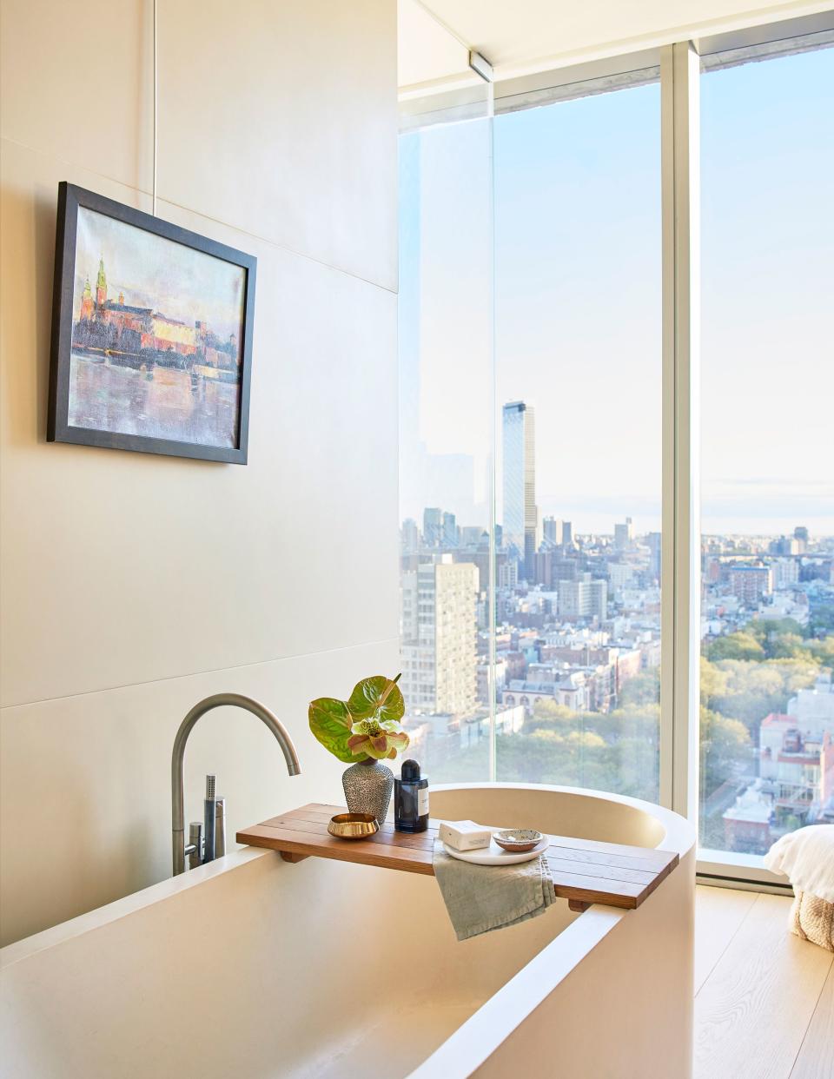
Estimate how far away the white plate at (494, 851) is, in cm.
178.8
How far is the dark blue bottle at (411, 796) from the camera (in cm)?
200.6
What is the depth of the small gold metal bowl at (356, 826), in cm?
196.2
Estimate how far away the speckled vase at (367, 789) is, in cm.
203.9
